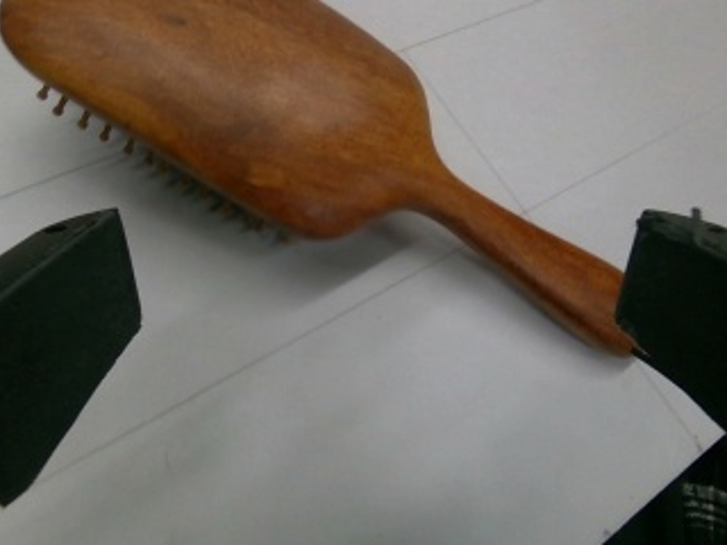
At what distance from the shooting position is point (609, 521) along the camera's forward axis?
166 mm

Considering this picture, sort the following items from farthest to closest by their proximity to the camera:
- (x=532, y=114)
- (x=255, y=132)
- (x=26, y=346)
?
(x=532, y=114)
(x=255, y=132)
(x=26, y=346)

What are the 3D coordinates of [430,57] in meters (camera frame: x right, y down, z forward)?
(0.030, -0.098, 0.225)

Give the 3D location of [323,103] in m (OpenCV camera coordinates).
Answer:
(-0.013, -0.053, 0.153)

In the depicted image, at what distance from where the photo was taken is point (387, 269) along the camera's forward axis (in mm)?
183

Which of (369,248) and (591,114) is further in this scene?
(591,114)

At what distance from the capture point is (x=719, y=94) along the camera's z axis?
9.94 inches

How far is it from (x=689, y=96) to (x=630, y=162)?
0.060 metres

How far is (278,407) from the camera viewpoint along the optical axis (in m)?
0.158

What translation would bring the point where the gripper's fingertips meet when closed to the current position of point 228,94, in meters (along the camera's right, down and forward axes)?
(-0.040, -0.048, 0.036)

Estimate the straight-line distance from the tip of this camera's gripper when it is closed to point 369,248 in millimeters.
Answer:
77

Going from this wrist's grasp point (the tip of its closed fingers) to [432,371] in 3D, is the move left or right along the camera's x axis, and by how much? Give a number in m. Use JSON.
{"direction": "right", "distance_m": 0.024}

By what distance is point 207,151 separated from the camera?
14.2 cm

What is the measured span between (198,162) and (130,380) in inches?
2.81

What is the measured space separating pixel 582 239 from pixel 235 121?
0.145m

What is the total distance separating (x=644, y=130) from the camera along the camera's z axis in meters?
0.234

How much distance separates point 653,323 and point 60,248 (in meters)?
0.094

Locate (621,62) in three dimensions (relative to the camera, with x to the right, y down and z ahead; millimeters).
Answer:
(127, -104, 247)

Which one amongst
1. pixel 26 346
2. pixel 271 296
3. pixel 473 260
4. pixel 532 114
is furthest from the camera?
pixel 532 114

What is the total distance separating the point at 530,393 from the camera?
177 mm

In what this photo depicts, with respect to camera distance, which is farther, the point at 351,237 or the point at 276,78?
the point at 351,237

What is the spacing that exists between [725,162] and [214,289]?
0.782 feet

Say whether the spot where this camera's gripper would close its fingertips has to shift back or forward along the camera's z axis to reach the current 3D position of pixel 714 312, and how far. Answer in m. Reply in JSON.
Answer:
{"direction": "back", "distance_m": 0.034}

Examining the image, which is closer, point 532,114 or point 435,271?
point 435,271

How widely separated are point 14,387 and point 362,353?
118 mm

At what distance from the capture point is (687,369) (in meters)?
0.079

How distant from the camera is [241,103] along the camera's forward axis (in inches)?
5.70
